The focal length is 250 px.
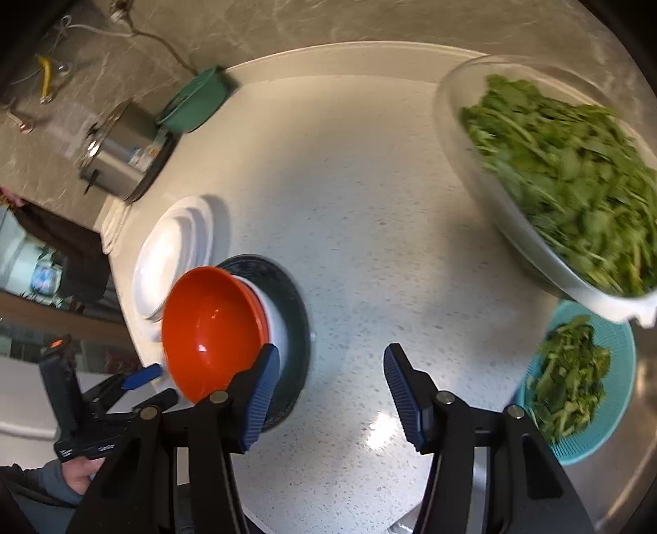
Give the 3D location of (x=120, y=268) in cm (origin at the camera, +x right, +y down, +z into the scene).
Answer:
(-50.6, -3.6, 45.0)

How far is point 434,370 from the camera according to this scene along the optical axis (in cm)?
17.6

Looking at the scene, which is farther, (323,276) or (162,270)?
(162,270)

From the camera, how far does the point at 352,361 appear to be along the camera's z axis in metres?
0.202

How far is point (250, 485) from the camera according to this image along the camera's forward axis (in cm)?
20.4

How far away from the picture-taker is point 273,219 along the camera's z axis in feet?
0.893

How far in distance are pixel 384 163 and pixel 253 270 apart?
168 millimetres

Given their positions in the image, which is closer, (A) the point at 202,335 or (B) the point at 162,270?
(A) the point at 202,335

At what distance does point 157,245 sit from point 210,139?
0.832 ft

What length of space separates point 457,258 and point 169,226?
36.8 centimetres

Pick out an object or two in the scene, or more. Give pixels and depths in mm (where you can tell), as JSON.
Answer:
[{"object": "green container", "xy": [197, 99], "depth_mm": 393}, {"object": "sink", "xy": [641, 452]}, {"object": "white bowl", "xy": [275, 325]}, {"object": "steel pot", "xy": [119, 156]}]

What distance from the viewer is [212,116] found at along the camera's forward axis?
1.492ft

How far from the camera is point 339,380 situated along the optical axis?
202 millimetres

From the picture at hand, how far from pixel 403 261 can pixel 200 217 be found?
0.875 feet

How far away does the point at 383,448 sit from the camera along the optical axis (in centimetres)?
17.3

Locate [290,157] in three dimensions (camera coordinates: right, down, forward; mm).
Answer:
(-51, -159, 291)

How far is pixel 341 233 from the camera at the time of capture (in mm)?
236

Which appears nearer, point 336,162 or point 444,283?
point 444,283
